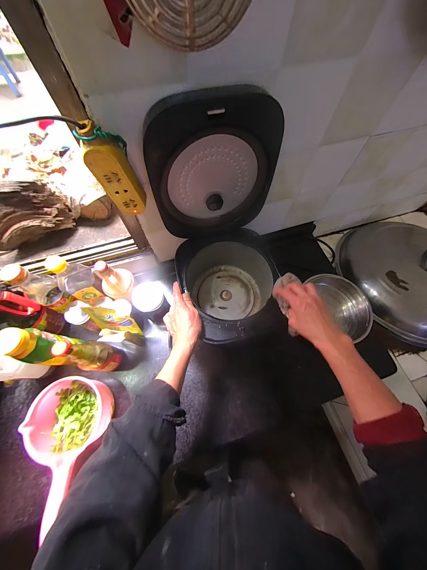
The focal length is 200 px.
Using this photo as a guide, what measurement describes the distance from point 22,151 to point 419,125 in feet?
3.876

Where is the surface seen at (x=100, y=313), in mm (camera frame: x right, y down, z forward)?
(-285, 71, 516)

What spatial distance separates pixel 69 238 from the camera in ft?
2.162

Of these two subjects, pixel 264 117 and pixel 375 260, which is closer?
pixel 264 117

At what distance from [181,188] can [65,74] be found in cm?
21.9

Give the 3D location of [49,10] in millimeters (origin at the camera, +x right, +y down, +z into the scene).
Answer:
(-173, -288, 216)

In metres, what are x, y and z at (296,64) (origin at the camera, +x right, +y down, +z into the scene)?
(0.132, -0.350, 0.326)

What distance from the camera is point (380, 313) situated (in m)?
0.690

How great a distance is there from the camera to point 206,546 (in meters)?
0.212

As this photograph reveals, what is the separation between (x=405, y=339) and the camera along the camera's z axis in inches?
27.41

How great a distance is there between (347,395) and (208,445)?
1.240ft

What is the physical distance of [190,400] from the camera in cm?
56.3

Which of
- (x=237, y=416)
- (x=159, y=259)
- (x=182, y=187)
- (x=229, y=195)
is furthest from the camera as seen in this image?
(x=159, y=259)

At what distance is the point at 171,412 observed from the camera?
317 millimetres

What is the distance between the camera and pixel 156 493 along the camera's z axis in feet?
0.838

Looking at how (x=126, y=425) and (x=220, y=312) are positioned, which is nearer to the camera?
(x=126, y=425)

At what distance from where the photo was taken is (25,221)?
1.878 feet

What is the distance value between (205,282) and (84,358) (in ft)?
1.216

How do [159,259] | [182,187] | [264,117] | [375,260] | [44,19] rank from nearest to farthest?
[44,19]
[264,117]
[182,187]
[159,259]
[375,260]

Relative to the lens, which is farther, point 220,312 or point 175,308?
point 220,312

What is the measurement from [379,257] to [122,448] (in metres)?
0.930

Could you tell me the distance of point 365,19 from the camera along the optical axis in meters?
0.299

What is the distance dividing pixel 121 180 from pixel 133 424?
39.0 cm
